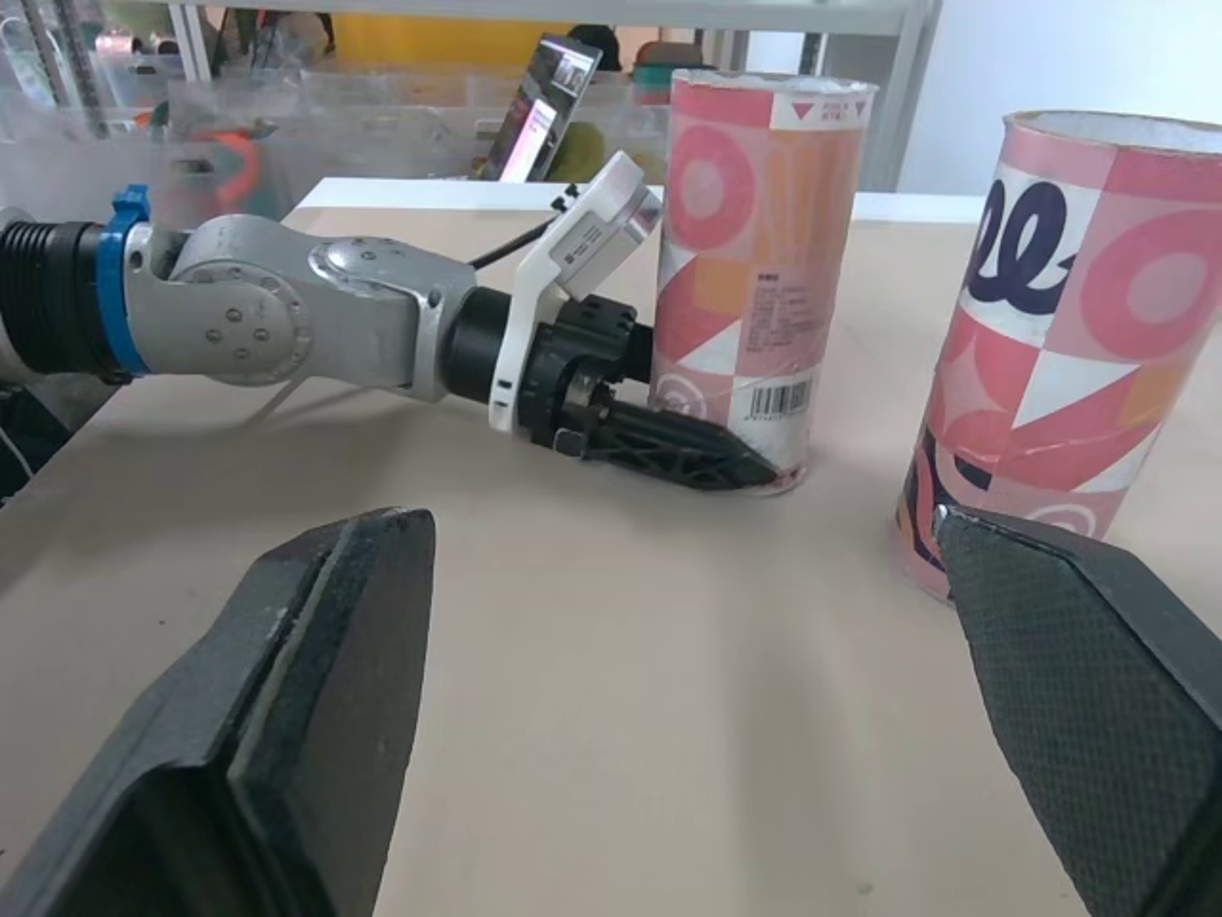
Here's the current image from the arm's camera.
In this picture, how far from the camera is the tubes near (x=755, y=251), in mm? around 246 mm
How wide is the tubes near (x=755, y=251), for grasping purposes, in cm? around 6 cm
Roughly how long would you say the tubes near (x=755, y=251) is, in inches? around 5 in
